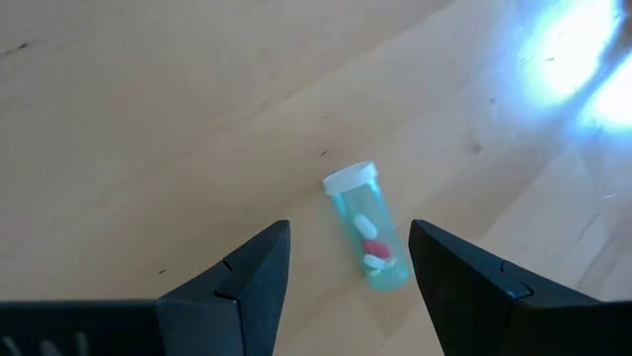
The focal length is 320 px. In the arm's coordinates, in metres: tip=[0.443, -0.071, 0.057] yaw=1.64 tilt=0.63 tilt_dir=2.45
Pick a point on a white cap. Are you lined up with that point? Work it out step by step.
White cap: pixel (354, 176)
Going straight down, the gripper lands at: (287, 228)
Offset right in the picture ≈ 0.028 m
Offset up in the picture ≈ 0.026 m
Picture right, in the arm's axes = (cos(yaw), sin(yaw)) = (cos(1.64), sin(1.64)) = (-0.069, 0.998)
Picture up, in the arm's axes = (-sin(yaw), cos(yaw)) = (-0.998, -0.069)
Move = offset right × picture right + offset up × picture up = 0.028 × (-0.069, 0.998) + 0.026 × (-0.998, -0.069) = (-0.028, 0.026) m
New position = tip + move = (0.443, -0.071) + (-0.028, 0.026) = (0.415, -0.045) m
Length of the move = √((-0.028)² + 0.026²) = 0.038 m
Lined up (within 0.02 m)? 0.038 ≥ 0.02, so no
